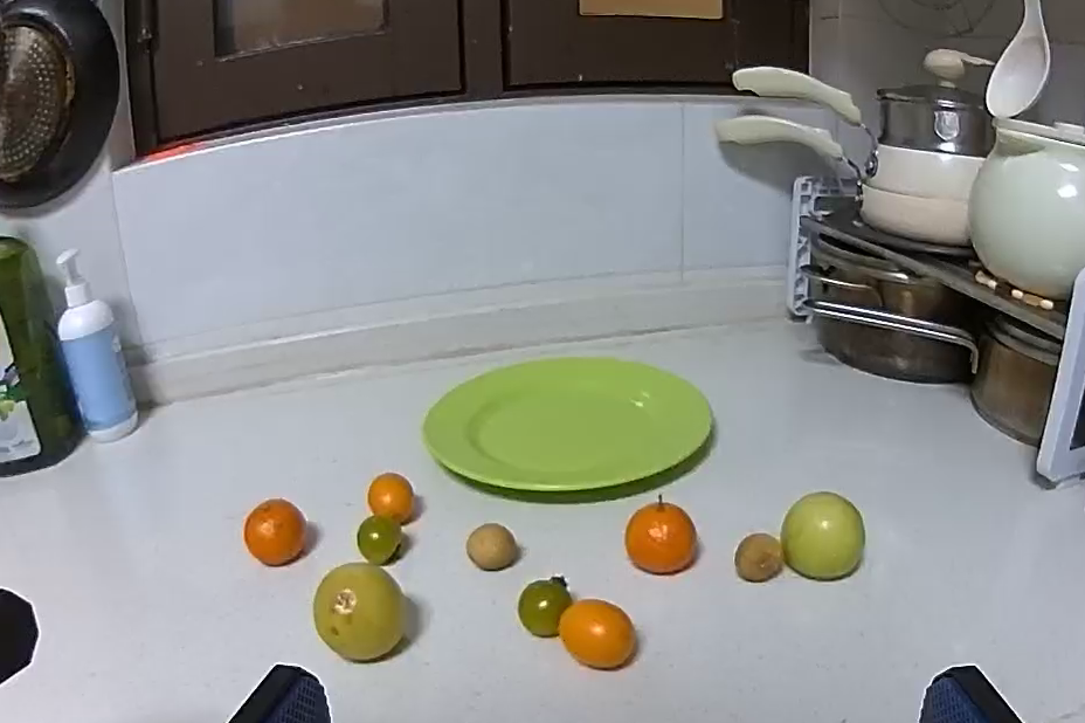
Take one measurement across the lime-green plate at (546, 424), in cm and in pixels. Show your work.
Actual size ≈ 21.7 cm
Edge pixels: (424, 425), (711, 425)
Size in the image = 711 - 424 = 287 px
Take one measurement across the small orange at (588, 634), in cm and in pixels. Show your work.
Actual size ≈ 3.7 cm
Edge pixels: (559, 634), (635, 634)
Size in the image = 635 - 559 = 76 px
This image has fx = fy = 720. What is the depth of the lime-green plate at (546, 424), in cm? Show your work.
Depth = focal length · actual size / size in the image = 720 · 21.7 / 287 = 54.4 cm
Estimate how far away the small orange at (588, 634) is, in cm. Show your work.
Depth = focal length · actual size / size in the image = 720 · 3.7 / 76 = 35.1 cm
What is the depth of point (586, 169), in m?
0.68
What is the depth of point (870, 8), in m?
0.65
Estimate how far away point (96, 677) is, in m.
0.31
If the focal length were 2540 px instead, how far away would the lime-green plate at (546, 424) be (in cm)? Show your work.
Depth = focal length · actual size / size in the image = 2540 · 21.7 / 287 = 192.0 cm
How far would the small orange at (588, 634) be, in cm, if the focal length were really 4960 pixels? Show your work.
Depth = focal length · actual size / size in the image = 4960 · 3.7 / 76 = 241.5 cm
